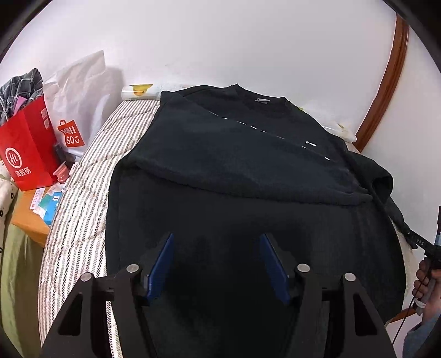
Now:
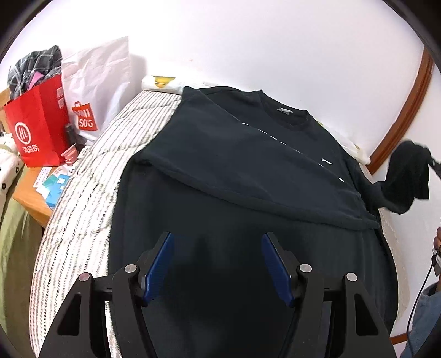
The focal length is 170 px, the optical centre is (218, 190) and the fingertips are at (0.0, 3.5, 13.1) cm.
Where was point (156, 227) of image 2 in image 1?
[152, 227]
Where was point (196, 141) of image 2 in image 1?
[177, 140]
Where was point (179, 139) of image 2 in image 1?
[162, 140]
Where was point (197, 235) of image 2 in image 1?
[195, 230]
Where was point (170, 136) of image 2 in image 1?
[154, 138]
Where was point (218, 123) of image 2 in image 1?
[198, 120]
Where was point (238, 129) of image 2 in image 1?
[219, 124]
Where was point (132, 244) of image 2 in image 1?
[129, 246]
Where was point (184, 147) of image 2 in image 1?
[167, 147]
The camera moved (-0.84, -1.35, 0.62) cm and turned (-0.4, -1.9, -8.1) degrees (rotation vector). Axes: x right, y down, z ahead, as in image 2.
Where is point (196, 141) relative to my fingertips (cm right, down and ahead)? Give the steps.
Same point in image 1: (177, 140)
Lens distortion: small
With the camera's turn undone = (177, 140) rotated by (0.4, 1.9, 8.1) degrees = (190, 134)
Parallax in y = 134 - 141 = -7 px, too small to triangulate
Depth by eye ≈ 24.7 cm
Right of the camera ≈ -3.3 cm
Down from the camera ≈ -7.4 cm
Offset = (right, down, depth) - fingertips = (-3.3, -7.4, 24.7) - (0.0, 3.5, 13.1) = (-3.3, -10.9, 11.6) cm
If I closed now, would that point be between the fingertips? no
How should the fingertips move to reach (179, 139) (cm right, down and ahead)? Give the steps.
Same point in image 1: (162, 140)
Lens distortion: small
With the camera's turn undone = (162, 140) rotated by (0.4, 1.9, 8.1) degrees = (176, 132)
Parallax in y = 132 - 139 = -7 px, too small to triangulate
Depth by eye ≈ 24.1 cm
Right of the camera ≈ -5.7 cm
Down from the camera ≈ -7.6 cm
Offset = (right, down, depth) - fingertips = (-5.7, -7.6, 24.1) - (0.0, 3.5, 13.1) = (-5.7, -11.1, 11.0) cm
If I closed now, would that point be between the fingertips? no
